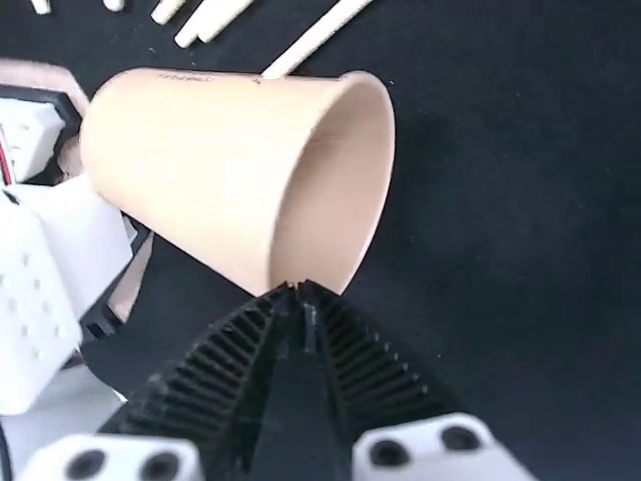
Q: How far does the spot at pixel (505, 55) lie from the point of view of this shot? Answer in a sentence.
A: Relative to the camera, the spot at pixel (505, 55) sits at a depth of 16.6 cm.
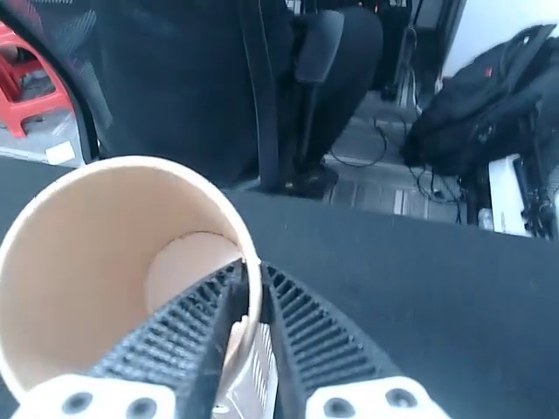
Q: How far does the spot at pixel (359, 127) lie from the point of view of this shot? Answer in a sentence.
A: Relative to the camera, the spot at pixel (359, 127) sits at a depth of 124.2 cm.
